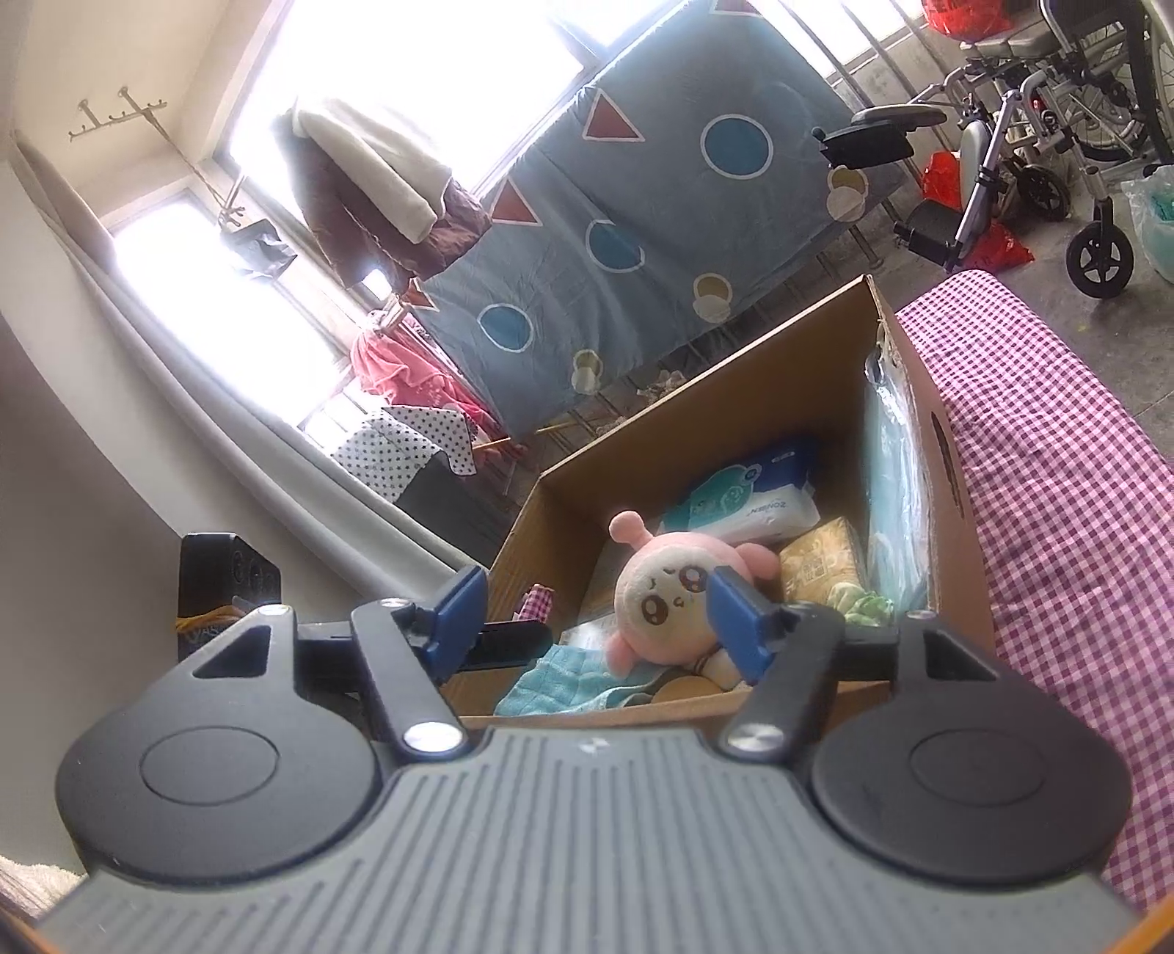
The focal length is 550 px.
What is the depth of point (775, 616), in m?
0.10
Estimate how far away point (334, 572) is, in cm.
132.7
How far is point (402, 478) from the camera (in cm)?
171.7
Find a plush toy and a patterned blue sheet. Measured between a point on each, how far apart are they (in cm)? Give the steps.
Plush toy: at (662, 624), depth ≈ 35.8 cm
Patterned blue sheet: at (679, 190), depth ≈ 161.6 cm
Gap in the image plane ≈ 100.2 cm
Depth gap = 161.6 - 35.8 = 125.8 cm
Total distance = sqrt(gap in the image plane^2 + depth gap^2) = sqrt(100.2^2 + 125.8^2) = 160.8 cm
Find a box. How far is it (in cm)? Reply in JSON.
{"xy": [800, 379], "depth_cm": 40.1}
